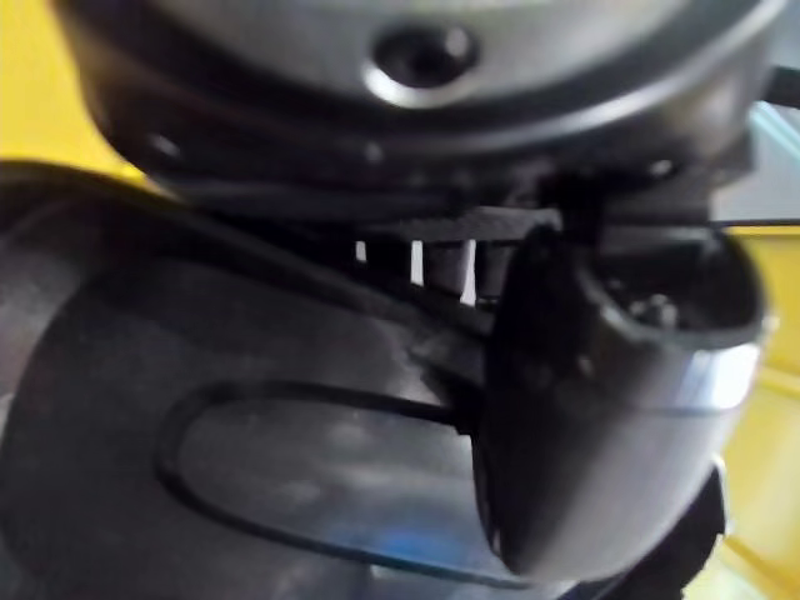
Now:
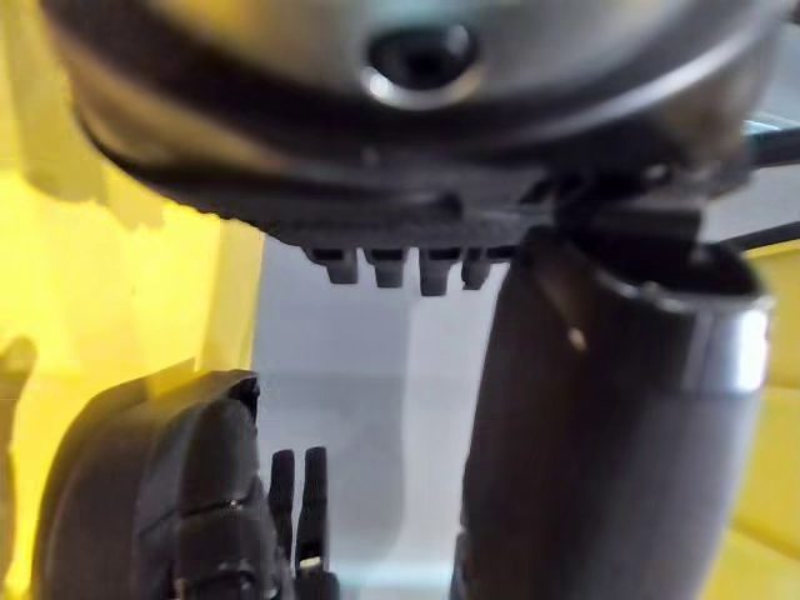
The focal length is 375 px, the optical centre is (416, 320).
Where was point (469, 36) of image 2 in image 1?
moved
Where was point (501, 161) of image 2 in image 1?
on the gripper
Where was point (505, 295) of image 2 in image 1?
on the gripper
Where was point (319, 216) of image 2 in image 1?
on the gripper
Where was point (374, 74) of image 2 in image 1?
moved
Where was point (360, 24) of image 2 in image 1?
moved
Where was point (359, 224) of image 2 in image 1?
on the gripper
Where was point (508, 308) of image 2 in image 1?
on the gripper
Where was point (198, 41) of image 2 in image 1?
on the gripper
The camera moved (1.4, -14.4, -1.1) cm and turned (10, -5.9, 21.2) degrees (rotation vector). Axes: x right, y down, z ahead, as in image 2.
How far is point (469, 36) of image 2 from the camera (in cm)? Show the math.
Match in image 1: it moved, so can't triangulate
Estimated depth ~ 4.0 cm
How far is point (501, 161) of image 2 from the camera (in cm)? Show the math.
Match in image 1: it moves with the camera, so can't triangulate
Estimated depth ~ 4.9 cm
